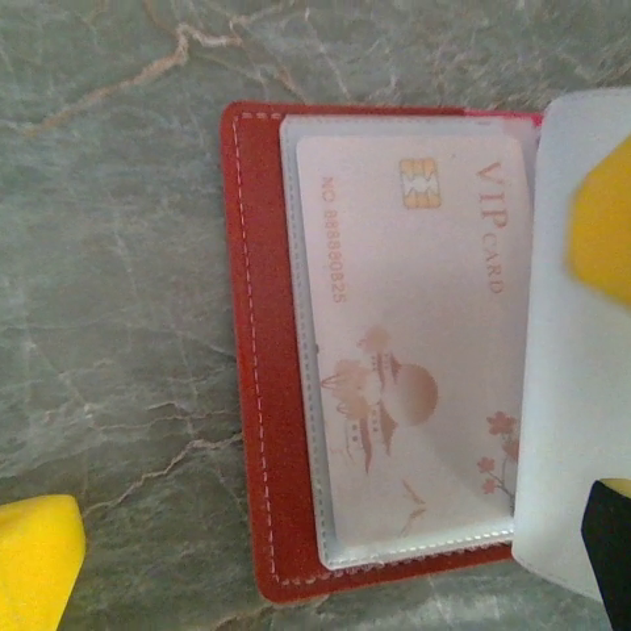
how should the end effector move to reach the open card holder near <255, 395>, relative to itself
Left by 0.6in, up by 0.4in, forward by 0.8in.
